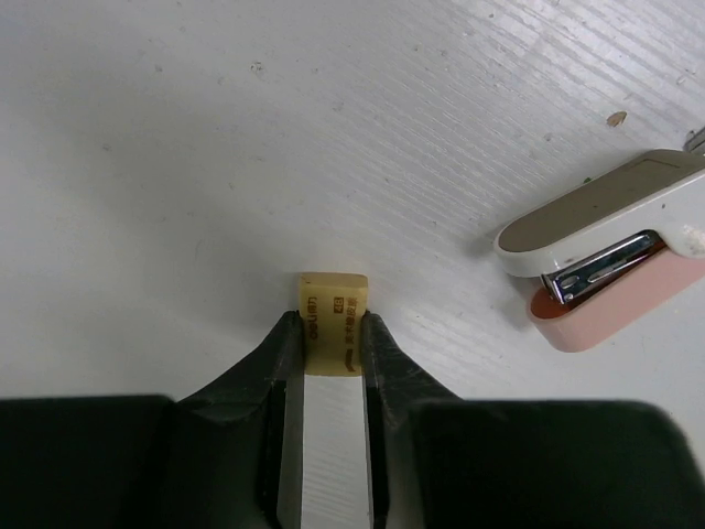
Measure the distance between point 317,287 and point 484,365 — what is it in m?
0.07

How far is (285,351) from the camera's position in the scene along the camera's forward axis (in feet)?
0.34

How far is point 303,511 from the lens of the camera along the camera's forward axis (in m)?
0.07

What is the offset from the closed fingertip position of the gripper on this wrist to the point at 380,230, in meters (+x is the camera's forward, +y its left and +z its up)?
(-0.012, -0.014, 0.029)

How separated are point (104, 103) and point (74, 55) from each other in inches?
0.52

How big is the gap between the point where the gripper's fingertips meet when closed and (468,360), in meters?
0.05

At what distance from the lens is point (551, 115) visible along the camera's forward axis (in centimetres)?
12.5

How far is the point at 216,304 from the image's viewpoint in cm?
14.7

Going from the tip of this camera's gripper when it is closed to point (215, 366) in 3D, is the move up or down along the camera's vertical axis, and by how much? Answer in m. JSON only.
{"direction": "down", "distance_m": 0.019}

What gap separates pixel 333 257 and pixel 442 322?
0.148 feet

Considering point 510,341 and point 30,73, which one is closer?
point 30,73

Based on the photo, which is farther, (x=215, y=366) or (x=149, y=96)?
(x=215, y=366)

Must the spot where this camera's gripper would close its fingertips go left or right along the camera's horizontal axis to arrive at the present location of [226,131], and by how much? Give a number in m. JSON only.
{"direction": "left", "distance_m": 0.032}

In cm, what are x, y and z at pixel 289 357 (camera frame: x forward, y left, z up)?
(10.0, 1.5, -2.0)

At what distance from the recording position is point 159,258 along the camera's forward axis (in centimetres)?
14.0

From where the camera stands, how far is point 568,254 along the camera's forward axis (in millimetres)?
115

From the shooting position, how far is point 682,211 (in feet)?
0.36

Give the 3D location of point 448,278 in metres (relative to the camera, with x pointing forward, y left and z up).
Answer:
(0.145, -0.031, -0.002)

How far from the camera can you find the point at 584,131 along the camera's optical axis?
0.13m

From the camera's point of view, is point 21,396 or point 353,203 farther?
point 21,396

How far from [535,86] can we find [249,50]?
3.20 inches

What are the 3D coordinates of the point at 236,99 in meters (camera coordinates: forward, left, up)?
(0.122, 0.034, 0.049)

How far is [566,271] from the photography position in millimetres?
123

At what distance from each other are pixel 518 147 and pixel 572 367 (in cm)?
8.6
